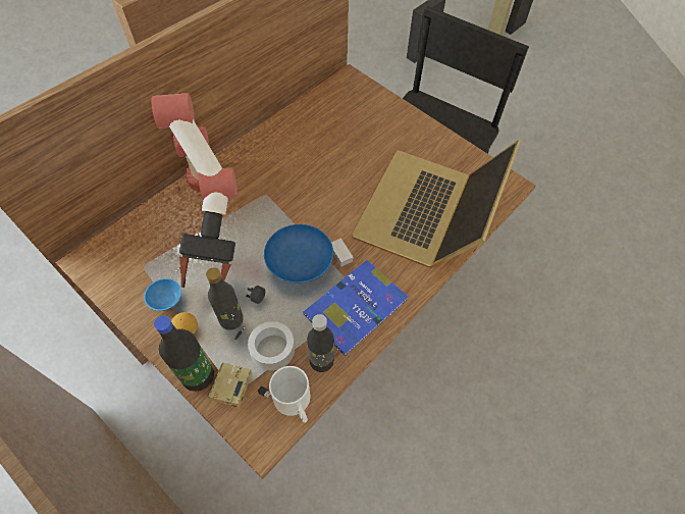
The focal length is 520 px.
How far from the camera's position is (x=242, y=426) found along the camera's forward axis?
3.949 feet

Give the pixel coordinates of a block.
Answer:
[341,252]

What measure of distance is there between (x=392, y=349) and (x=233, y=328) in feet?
3.200

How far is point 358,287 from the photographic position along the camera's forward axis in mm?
1375

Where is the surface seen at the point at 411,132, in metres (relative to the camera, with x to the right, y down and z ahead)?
(0.225, -0.407, 1.695)

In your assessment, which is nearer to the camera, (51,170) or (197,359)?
(197,359)

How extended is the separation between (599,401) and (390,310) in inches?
48.31

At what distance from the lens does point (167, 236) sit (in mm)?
1471

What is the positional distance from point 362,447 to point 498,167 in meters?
1.150

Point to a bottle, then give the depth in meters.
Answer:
(320,345), 1.141 meters

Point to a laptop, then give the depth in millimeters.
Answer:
(433,207), 1520 millimeters

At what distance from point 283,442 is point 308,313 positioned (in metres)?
0.313

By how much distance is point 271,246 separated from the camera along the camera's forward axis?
1.420 metres

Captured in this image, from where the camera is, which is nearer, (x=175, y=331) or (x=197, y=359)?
(x=175, y=331)

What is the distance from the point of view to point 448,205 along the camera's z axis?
5.005 ft

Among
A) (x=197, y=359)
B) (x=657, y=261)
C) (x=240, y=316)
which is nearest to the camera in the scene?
(x=197, y=359)

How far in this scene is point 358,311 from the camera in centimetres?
133.8

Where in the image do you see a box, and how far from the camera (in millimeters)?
(230, 384), 1222 millimeters

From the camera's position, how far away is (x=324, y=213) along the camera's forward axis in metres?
1.518

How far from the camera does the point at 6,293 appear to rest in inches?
89.22

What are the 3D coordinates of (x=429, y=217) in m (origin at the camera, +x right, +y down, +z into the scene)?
(0.252, -0.114, 1.500)
